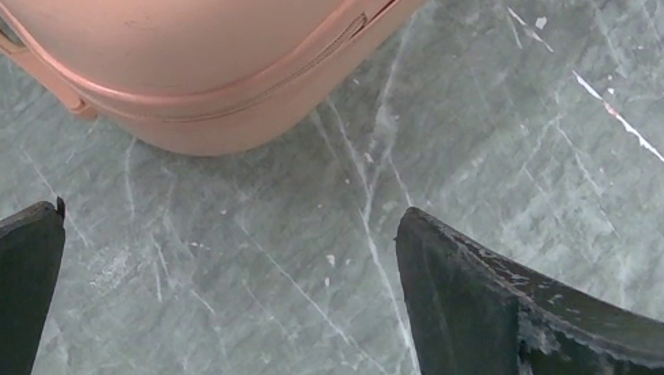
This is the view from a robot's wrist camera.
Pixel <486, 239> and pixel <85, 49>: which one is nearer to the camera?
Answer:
pixel <85, 49>
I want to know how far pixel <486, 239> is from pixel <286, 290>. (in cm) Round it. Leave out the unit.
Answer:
12
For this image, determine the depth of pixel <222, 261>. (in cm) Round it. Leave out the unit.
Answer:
36
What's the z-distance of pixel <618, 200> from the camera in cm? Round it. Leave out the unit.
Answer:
37
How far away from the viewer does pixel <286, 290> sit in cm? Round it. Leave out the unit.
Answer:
35
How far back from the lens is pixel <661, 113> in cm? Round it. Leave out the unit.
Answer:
38
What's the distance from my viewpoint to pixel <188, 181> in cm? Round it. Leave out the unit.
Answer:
37
